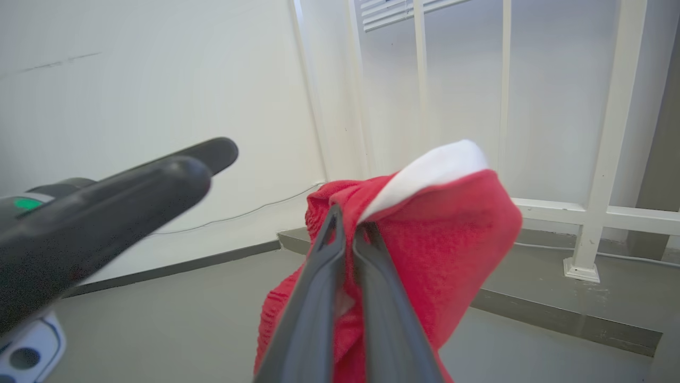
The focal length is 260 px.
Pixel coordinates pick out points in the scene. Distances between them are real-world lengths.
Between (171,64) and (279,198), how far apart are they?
581mm

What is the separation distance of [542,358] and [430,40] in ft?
3.048

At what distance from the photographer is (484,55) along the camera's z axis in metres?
0.787

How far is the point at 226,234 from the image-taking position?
108.2 centimetres

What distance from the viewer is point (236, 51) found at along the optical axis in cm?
83.1

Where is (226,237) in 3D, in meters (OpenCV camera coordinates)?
(-0.474, 0.193, 1.087)

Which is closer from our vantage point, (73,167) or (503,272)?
(503,272)

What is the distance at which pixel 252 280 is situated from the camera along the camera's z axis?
0.971 meters

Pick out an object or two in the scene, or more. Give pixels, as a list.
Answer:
- red garment (451, 223)

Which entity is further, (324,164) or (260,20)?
(324,164)

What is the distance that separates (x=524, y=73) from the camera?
2.451 ft

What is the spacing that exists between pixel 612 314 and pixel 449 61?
0.798 meters

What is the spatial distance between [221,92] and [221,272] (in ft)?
2.272

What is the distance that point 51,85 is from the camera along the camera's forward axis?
76.1 centimetres

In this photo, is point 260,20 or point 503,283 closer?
point 503,283

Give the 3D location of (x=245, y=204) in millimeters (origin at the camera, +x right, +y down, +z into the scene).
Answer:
(-376, 50, 1040)

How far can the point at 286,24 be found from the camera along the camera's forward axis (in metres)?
0.826

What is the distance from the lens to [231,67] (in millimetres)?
845
